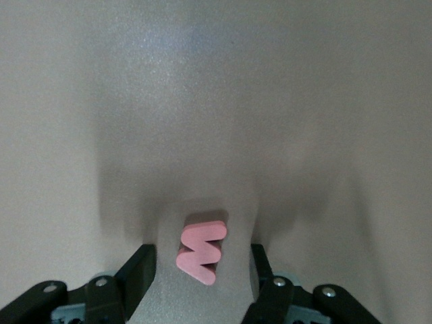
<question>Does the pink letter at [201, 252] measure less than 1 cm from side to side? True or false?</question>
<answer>False</answer>
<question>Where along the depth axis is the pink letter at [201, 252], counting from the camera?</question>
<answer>Approx. 14.4 cm</answer>
